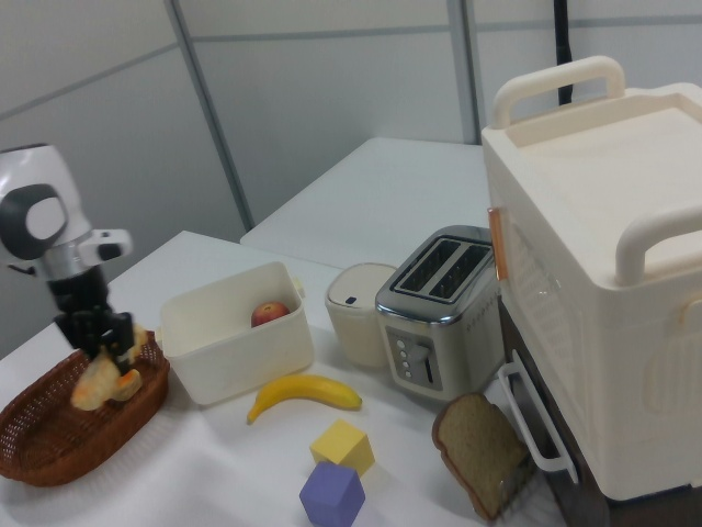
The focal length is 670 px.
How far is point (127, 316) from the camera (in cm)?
96.2
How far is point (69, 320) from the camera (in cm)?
100.3
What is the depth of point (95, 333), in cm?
97.0
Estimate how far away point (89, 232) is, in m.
0.932
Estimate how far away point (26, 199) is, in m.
0.809
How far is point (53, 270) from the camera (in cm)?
90.7
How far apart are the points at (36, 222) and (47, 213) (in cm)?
2.3
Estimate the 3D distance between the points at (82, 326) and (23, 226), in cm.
22.9
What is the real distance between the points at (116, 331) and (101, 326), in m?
0.030
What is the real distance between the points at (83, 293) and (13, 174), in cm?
19.1
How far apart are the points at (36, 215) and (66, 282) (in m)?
0.140
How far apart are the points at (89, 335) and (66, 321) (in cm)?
4.8
